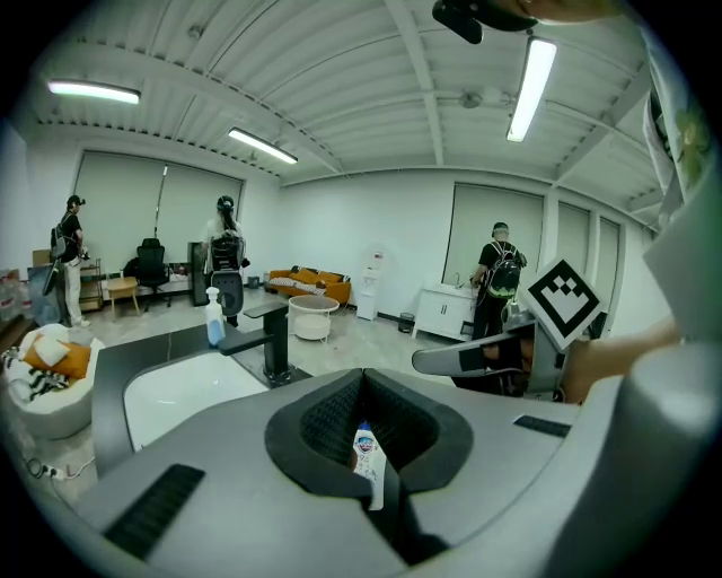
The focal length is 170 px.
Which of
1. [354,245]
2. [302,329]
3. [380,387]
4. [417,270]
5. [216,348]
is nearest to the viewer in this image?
[380,387]

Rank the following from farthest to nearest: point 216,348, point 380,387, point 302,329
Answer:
point 302,329 > point 216,348 > point 380,387

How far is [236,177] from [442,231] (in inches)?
177.75

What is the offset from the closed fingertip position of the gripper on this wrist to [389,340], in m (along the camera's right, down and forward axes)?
(0.400, 0.713, 2.278)

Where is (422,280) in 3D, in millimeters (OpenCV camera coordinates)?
(1084, -122, 2937)

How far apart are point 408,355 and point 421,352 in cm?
211.5

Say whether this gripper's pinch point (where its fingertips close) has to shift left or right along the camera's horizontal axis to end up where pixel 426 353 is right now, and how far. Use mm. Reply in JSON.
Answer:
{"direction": "right", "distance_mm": 62}

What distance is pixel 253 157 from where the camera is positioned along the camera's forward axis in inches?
89.79

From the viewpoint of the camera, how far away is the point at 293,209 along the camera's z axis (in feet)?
13.043

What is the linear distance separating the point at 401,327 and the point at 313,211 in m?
3.202

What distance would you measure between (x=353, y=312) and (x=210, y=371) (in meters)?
3.025

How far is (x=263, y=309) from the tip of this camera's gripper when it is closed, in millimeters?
314

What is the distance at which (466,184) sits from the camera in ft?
8.230

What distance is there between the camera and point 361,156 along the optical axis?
2816 mm

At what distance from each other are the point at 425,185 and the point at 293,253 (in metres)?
3.319

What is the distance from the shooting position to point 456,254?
2.742 meters

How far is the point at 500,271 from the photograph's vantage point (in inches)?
62.78

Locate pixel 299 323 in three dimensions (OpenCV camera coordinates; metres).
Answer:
(-0.749, 0.437, 1.977)

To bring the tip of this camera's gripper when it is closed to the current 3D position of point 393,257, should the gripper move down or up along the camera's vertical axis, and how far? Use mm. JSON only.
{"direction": "up", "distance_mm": 601}

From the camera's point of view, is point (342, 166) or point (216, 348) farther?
point (342, 166)

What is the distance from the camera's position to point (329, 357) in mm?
1773

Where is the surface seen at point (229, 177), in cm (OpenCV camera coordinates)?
(-297.5, -247.8, 289.0)

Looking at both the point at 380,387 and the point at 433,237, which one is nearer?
the point at 380,387

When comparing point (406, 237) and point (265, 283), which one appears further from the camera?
point (265, 283)

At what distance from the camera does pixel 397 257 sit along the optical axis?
307.9 centimetres

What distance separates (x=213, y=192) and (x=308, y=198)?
85.46 inches

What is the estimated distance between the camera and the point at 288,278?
3703mm
